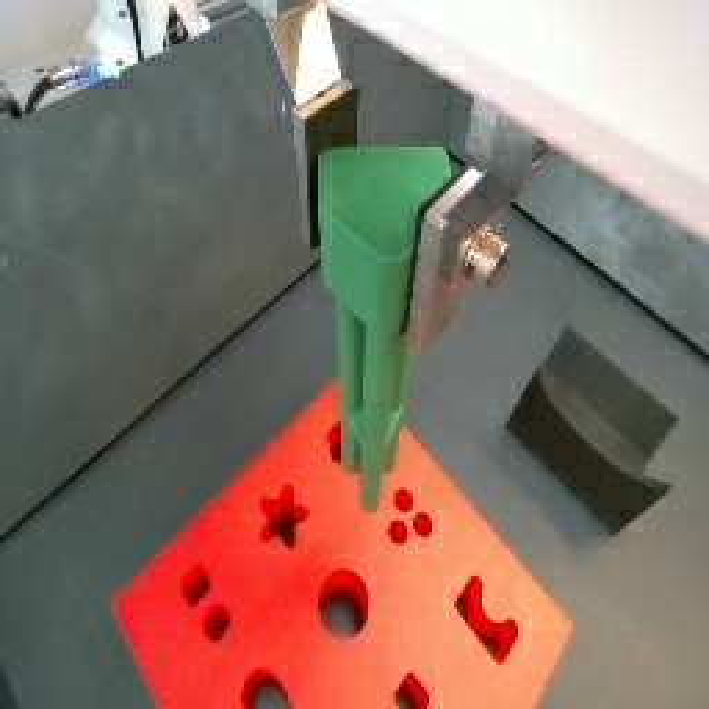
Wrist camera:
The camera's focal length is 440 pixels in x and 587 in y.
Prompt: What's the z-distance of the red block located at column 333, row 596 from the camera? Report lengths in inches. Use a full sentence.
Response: In camera coordinates, the red block located at column 333, row 596 has a depth of 13.7 in.

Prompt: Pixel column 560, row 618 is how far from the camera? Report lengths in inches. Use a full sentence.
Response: Pixel column 560, row 618 has a depth from the camera of 12.2 in.

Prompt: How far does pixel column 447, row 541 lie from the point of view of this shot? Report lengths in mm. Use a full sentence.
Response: Measured from the camera, pixel column 447, row 541 is 328 mm away.

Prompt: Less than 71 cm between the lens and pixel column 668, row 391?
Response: Yes.

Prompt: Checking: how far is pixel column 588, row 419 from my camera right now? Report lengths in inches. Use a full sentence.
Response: The range from the camera to pixel column 588, row 419 is 17.4 in.

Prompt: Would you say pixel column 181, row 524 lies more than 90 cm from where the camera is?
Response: No.

